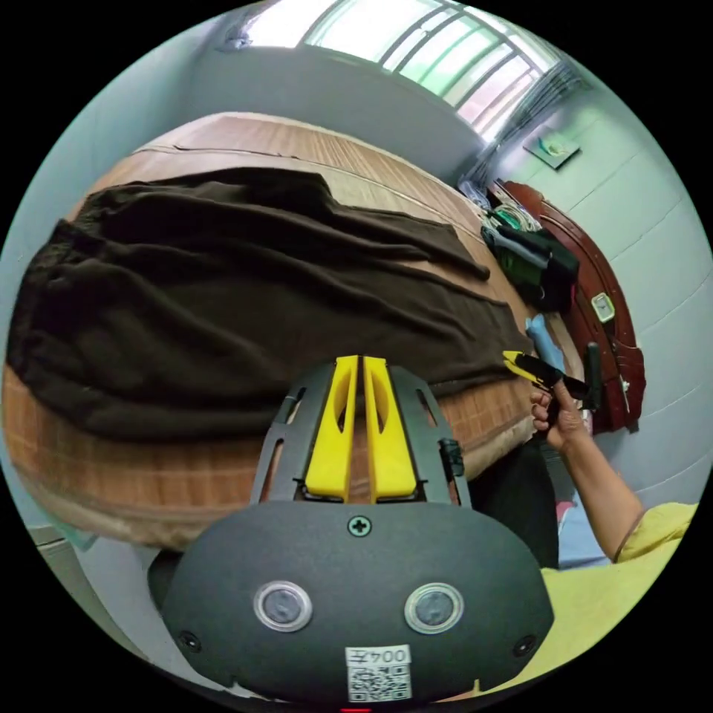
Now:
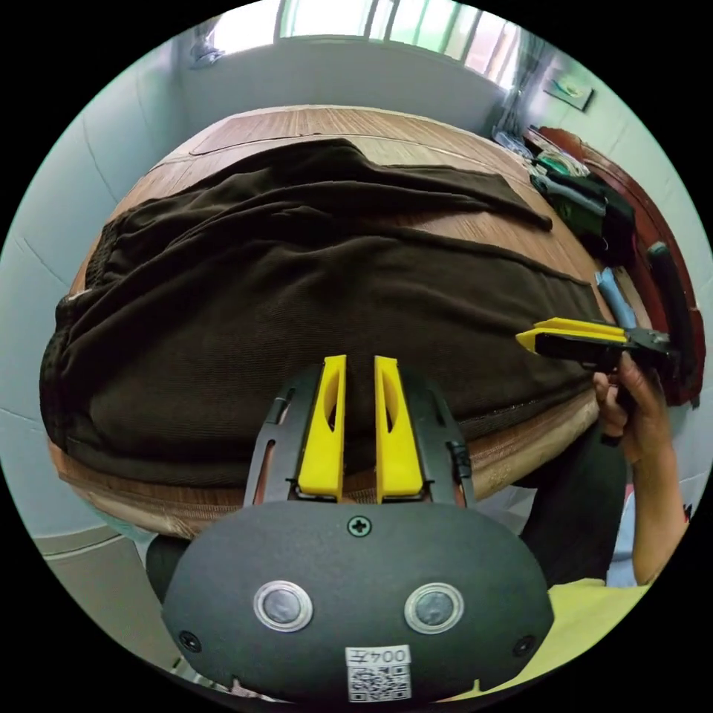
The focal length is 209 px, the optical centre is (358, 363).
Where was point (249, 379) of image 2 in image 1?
[199, 389]
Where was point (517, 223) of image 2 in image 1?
[455, 273]
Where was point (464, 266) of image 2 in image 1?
[396, 310]
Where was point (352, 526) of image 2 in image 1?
on the gripper
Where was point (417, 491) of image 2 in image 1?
on the gripper
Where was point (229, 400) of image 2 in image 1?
[180, 406]
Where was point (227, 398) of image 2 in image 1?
[178, 404]
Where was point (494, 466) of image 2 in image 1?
hidden
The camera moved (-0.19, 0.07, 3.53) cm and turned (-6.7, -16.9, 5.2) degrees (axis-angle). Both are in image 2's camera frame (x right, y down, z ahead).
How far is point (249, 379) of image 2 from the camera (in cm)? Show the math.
Same point in image 1: (199, 389)
Lens distortion: too large to triangulate
Depth ≈ 14.4 cm
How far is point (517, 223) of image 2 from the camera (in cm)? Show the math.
Same point in image 1: (455, 273)
Lens distortion: too large to triangulate
Depth ≈ 30.8 cm
